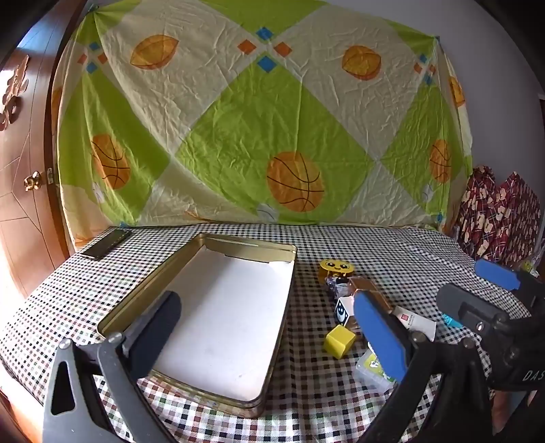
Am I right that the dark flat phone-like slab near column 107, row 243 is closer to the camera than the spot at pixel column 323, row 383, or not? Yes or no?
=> No.
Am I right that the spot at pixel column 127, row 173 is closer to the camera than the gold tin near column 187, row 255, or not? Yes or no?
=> No.
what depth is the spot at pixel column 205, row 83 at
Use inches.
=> About 15.2 inches.
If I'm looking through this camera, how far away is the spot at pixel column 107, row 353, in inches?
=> About 2.0 inches.
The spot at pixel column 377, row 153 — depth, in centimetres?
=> About 49.6 centimetres.
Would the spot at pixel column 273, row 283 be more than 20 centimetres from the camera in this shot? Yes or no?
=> Yes.
